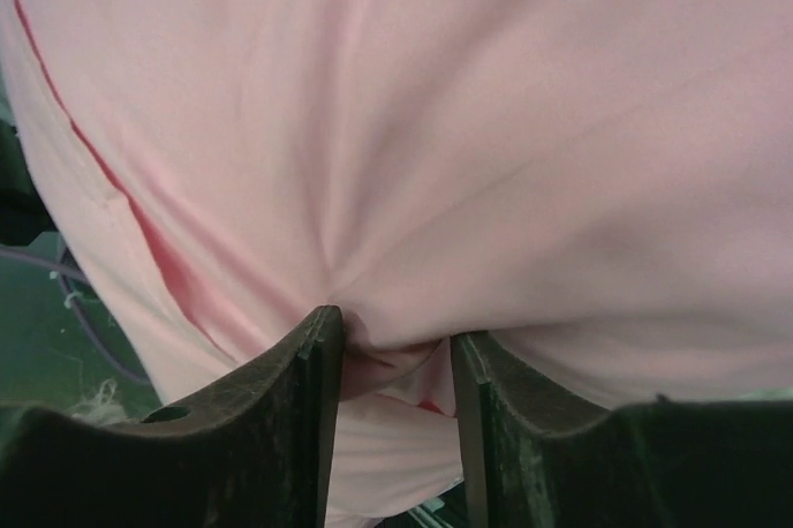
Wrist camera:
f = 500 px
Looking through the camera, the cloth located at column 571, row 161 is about 119 millimeters away.
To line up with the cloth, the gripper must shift right.
